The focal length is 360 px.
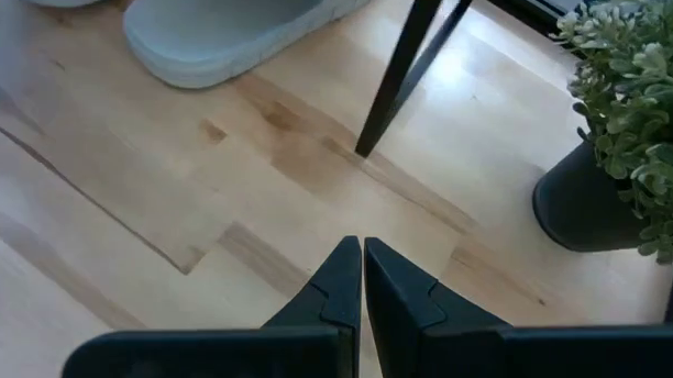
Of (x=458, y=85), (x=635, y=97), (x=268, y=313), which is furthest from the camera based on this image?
(x=458, y=85)

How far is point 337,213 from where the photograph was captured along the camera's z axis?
23.8 centimetres

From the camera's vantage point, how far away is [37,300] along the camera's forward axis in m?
0.19

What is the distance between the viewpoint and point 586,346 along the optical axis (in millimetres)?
35

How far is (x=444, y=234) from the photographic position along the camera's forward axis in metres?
0.24

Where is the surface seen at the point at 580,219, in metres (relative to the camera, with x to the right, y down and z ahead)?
(0.152, 0.019, 0.222)

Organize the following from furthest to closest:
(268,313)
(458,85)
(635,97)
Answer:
(458,85) → (268,313) → (635,97)

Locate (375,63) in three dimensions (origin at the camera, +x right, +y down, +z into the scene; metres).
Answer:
(0.032, -0.103, 0.292)

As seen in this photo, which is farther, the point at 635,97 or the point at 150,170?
the point at 150,170

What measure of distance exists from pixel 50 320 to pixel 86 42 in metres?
0.19

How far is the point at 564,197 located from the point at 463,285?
3.41 inches

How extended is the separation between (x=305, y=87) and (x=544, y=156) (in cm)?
19.9

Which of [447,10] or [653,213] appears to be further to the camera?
[447,10]

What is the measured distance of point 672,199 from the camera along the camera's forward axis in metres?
0.13

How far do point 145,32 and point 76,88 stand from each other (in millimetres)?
61

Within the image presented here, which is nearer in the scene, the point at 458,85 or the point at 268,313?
the point at 268,313

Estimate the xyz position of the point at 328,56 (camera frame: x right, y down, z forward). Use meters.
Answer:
(-0.007, -0.106, 0.287)

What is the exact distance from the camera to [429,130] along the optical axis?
0.908ft

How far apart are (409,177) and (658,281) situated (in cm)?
19.7

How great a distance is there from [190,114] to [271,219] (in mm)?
94

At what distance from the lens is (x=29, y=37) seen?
0.25m

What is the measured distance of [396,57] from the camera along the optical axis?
169 mm

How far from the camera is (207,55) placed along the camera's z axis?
9.41 inches
